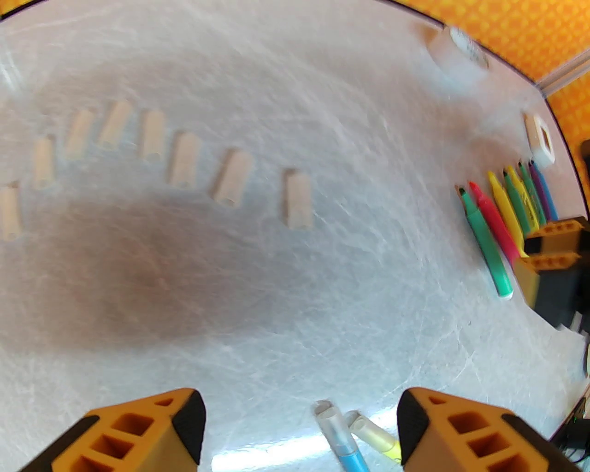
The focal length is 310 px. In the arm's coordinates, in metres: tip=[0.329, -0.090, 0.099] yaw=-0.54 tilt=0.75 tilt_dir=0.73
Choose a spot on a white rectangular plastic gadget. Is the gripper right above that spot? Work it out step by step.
White rectangular plastic gadget: at (228, 194)
Spot straight below the gripper: (236, 357)
Offset right in the picture ≈ -0.008 m
Offset up in the picture ≈ 0.103 m
Picture right, in the arm's axes = (cos(yaw), sin(yaw)) = (cos(-0.54), sin(-0.54)) = (0.858, -0.514)
Picture up, in the arm's axes = (-sin(yaw), cos(yaw)) = (0.514, 0.858)
Move = offset right × picture right + offset up × picture up = -0.008 × (0.858, -0.514) + 0.103 × (0.514, 0.858) = (0.046, 0.092) m
New position = tip + move = (0.329, -0.090) + (0.046, 0.092) = (0.375, 0.002) m
Length of the move = √(0.046² + 0.092²) = 0.103 m
Lined up (within 0.02 m)? 0.103 ≥ 0.02, so no
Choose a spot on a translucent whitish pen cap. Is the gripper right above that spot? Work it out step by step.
Translucent whitish pen cap: at (330, 420)
Spot straight below the gripper: (236, 357)
Offset right in the picture ≈ 0.062 m
Offset up in the picture ≈ -0.047 m
Picture right, in the arm's axes = (cos(yaw), sin(yaw)) = (cos(-0.54), sin(-0.54)) = (0.858, -0.514)
Picture up, in the arm's axes = (-sin(yaw), cos(yaw)) = (0.514, 0.858)
Move = offset right × picture right + offset up × picture up = 0.062 × (0.858, -0.514) + (-0.047) × (0.514, 0.858) = (0.029, -0.072) m
New position = tip + move = (0.329, -0.090) + (0.029, -0.072) = (0.358, -0.162) m
Length of the move = √(0.029² + (-0.072)²) = 0.078 m
Lined up (within 0.02 m)? 0.078 ≥ 0.02, so no
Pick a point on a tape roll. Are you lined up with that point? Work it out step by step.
Tape roll: at (455, 53)
Spot straight below the gripper: (236, 357)
Offset right in the picture ≈ 0.237 m
Offset up in the picture ≈ 0.325 m
Picture right, in the arm's axes = (cos(yaw), sin(yaw)) = (cos(-0.54), sin(-0.54)) = (0.858, -0.514)
Picture up, in the arm's axes = (-sin(yaw), cos(yaw)) = (0.514, 0.858)
Move = offset right × picture right + offset up × picture up = 0.237 × (0.858, -0.514) + 0.325 × (0.514, 0.858) = (0.370, 0.157) m
New position = tip + move = (0.329, -0.090) + (0.370, 0.157) = (0.699, 0.067) m
Length of the move = √(0.370² + 0.157²) = 0.402 m
Lined up (within 0.02 m)? 0.402 ≥ 0.02, so no
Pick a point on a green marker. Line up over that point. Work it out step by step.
Green marker: at (476, 220)
Spot straight below the gripper: (236, 357)
Offset right in the picture ≈ 0.213 m
Offset up in the picture ≈ 0.106 m
Picture right, in the arm's axes = (cos(yaw), sin(yaw)) = (cos(-0.54), sin(-0.54)) = (0.858, -0.514)
Picture up, in the arm's axes = (-sin(yaw), cos(yaw)) = (0.514, 0.858)
Move = offset right × picture right + offset up × picture up = 0.213 × (0.858, -0.514) + 0.106 × (0.514, 0.858) = (0.237, -0.019) m
New position = tip + move = (0.329, -0.090) + (0.237, -0.019) = (0.566, -0.109) m
Length of the move = √(0.237² + (-0.019)²) = 0.238 m
Lined up before moving (within 0.02 m)? 0.238 ≥ 0.02, so no
